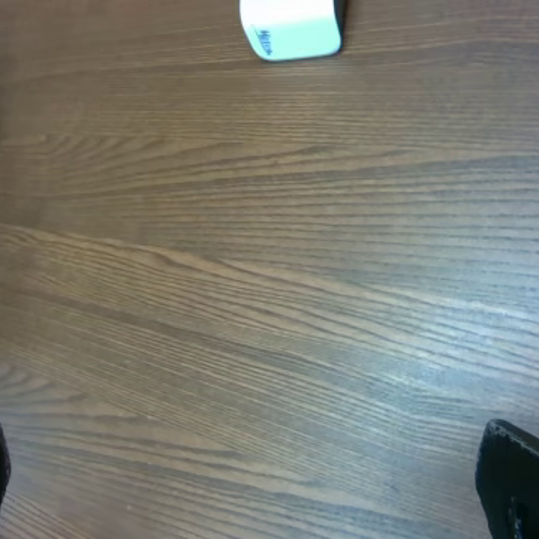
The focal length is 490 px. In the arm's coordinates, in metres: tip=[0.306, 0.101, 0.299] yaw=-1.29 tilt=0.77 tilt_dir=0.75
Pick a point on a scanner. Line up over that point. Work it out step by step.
Scanner: pixel (291, 27)
Where the gripper would land: (403, 402)
Offset right in the picture ≈ -0.069 m
Offset up in the picture ≈ 0.328 m
Picture right, in the arm's axes = (cos(yaw), sin(yaw)) = (cos(-1.29), sin(-1.29)) = (0.277, -0.961)
Picture up, in the arm's axes = (-sin(yaw), cos(yaw)) = (0.961, 0.277)
Move = offset right × picture right + offset up × picture up = -0.069 × (0.277, -0.961) + 0.328 × (0.961, 0.277) = (0.296, 0.157) m
Goal = tip + move = (0.306, 0.101) + (0.296, 0.157) = (0.602, 0.258) m
Distance to move = √(0.296² + 0.157²) = 0.335 m
Already lined up (within 0.02 m)? 0.335 ≥ 0.02, so no
